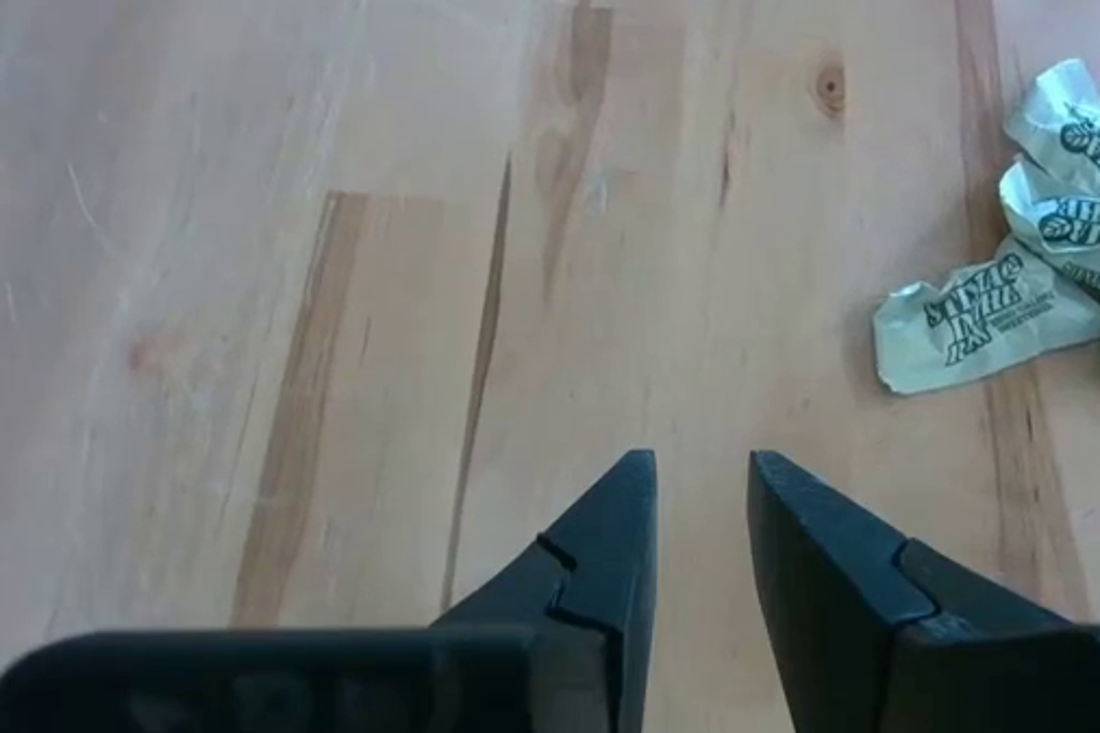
From the viewpoint of this photo, the packet @ column 961, row 329 is 16.6cm away.
The estimated width of the packet @ column 961, row 329 is 2.5cm.
